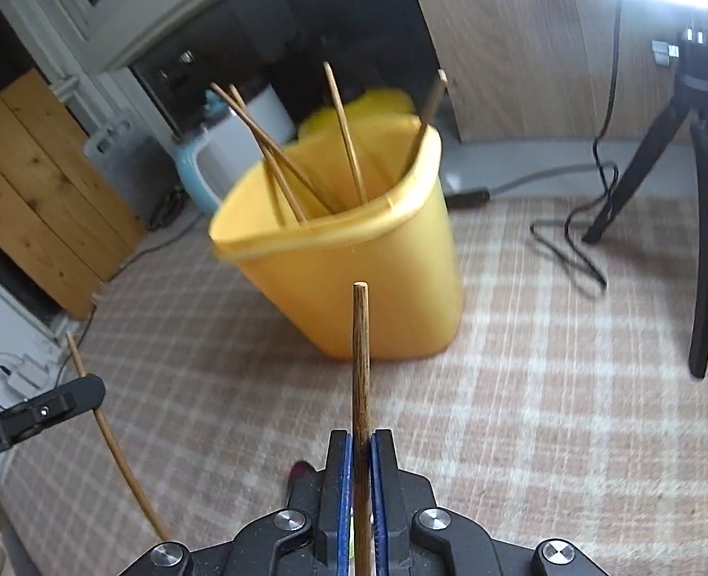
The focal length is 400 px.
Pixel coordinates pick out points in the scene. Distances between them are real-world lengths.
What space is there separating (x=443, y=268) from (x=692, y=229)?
25.1 centimetres

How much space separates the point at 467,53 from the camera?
1.288ft

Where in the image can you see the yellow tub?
(377, 291)

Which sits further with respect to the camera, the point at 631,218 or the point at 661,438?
the point at 631,218

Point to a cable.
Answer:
[569,245]

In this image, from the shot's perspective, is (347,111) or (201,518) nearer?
(201,518)

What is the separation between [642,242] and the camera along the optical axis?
27.4 cm

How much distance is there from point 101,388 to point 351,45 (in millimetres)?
576

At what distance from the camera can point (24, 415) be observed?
0.144 meters

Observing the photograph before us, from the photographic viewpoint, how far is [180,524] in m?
0.267

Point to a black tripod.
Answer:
(705, 168)

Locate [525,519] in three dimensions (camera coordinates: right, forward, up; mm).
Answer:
(99, 184, -130)

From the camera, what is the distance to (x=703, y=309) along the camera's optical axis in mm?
173

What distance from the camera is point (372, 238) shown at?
0.627ft

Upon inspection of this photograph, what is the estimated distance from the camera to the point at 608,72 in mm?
333

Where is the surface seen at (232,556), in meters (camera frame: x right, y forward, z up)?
(-0.024, 0.061, -0.050)

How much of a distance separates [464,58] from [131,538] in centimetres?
61.1

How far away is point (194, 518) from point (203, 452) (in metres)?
0.061

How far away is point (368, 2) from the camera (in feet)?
1.556

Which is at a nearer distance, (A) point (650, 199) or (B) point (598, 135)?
(A) point (650, 199)
